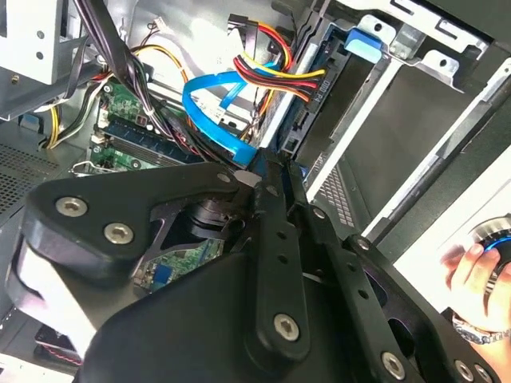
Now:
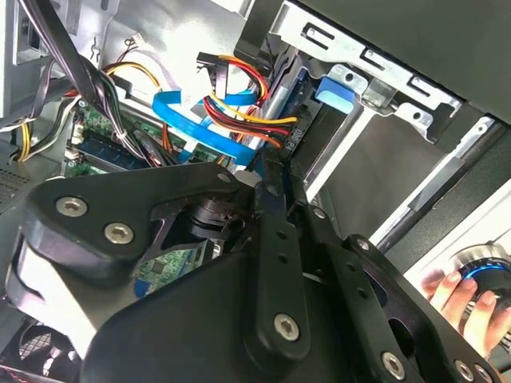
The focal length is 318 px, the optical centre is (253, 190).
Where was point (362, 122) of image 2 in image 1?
[388, 75]
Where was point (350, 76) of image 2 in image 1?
[379, 26]
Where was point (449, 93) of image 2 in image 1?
[475, 34]
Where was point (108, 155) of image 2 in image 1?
[133, 137]
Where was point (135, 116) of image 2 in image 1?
[157, 100]
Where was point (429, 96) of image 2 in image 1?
[456, 38]
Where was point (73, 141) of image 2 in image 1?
[100, 125]
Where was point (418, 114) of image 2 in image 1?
[445, 61]
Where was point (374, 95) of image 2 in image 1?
[400, 48]
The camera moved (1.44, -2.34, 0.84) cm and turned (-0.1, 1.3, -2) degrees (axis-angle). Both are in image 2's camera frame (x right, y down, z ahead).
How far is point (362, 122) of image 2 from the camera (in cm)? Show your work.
In image 1: (388, 75)
Lens distortion: small
Without the rotation = (388, 75) rotated by (0.1, -1.3, 2) degrees = (384, 80)
Shift in y = 80 - 122 = -42 px
Pixels from centre = 80 - 190 = -110 px
Depth = (focal length · move down - pixels from centre · move ahead) / shift = (318 · (-2.34) - (-110) · 0.84) / (-42) = (-744.12 - (-92.4)) / (-42) = -651.72 / (-42) = 15.5 cm
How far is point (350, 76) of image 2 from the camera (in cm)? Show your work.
In image 1: (379, 26)
Lens distortion: small
Without the rotation = (379, 26) rotated by (0.1, -1.3, 2) degrees = (376, 31)
Shift in y = 31 - 76 = -45 px
Pixels from centre = 31 - 190 = -159 px
Depth = (focal length · move down - pixels from centre · move ahead) / shift = (318 · (-2.34) - (-159) · 0.84) / (-45) = (-744.12 - (-133.56)) / (-45) = -610.56 / (-45) = 13.6 cm
